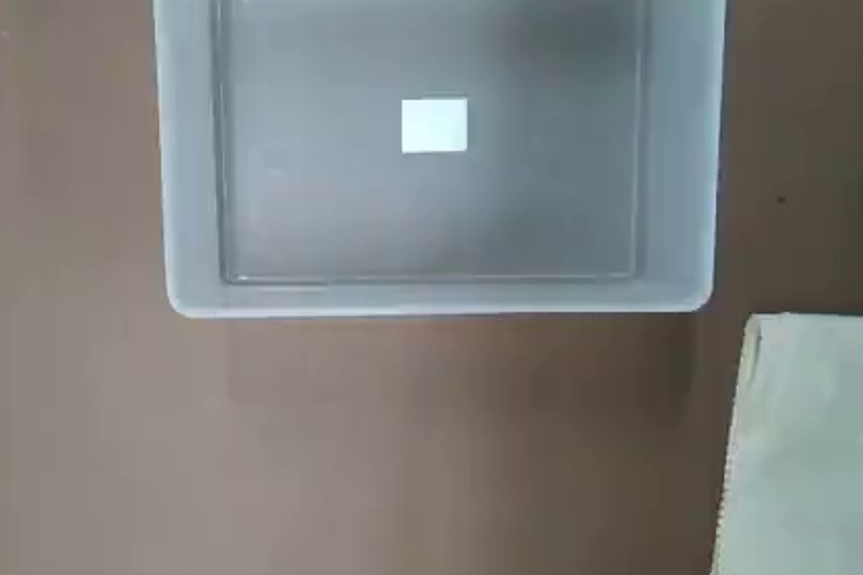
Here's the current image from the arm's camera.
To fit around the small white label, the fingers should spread 4.4 cm.
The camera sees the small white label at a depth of 55.4 cm.
